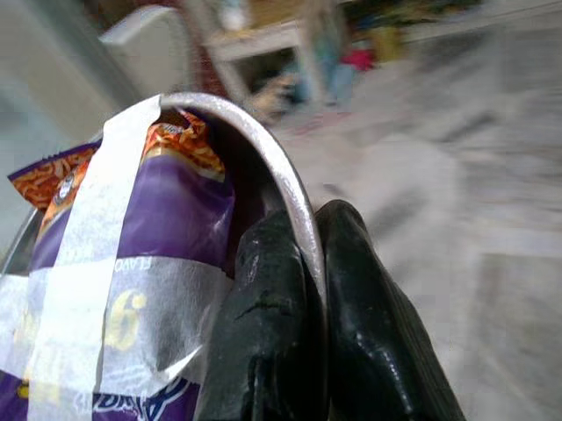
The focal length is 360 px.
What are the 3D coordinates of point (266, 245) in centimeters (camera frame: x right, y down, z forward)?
(-0.3, 0.8, 7.5)

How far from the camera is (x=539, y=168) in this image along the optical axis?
0.961 meters

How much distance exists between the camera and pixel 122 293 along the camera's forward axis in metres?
0.093

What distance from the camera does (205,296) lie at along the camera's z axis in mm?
96

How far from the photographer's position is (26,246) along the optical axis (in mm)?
174

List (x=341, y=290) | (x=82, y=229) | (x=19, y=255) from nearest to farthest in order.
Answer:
(x=341, y=290) < (x=82, y=229) < (x=19, y=255)

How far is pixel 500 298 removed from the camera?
801mm

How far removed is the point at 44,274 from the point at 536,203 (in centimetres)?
106.3

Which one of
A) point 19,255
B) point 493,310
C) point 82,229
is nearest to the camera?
point 82,229

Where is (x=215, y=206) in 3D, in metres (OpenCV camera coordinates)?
(-0.020, 0.000, 0.111)

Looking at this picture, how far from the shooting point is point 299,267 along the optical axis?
6.6cm

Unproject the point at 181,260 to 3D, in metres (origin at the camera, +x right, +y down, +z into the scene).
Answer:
(-0.027, 0.015, 0.095)

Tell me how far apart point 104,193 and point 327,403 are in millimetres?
90

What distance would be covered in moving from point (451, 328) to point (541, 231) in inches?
12.88

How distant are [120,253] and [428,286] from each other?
88.3cm

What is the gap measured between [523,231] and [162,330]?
99.5 centimetres

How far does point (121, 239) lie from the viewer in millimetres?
100

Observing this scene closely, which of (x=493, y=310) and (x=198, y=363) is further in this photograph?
(x=493, y=310)

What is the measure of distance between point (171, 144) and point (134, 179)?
0.015m

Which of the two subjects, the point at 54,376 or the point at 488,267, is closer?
the point at 54,376

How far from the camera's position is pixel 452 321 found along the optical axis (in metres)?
0.803

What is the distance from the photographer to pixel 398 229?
3.286 ft
